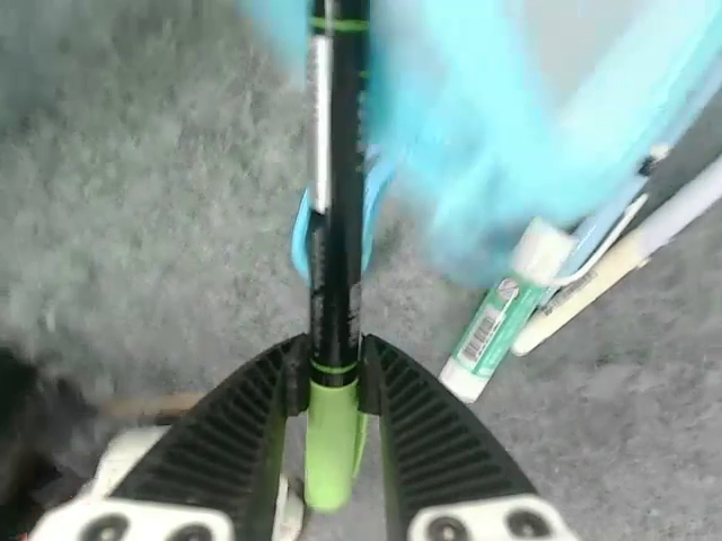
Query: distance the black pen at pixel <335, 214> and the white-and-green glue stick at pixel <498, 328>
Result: 12.5cm or so.
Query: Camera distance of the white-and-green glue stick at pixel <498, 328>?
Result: Depth: 21.4cm.
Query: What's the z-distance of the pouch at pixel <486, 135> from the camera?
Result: Roughly 19.8cm.
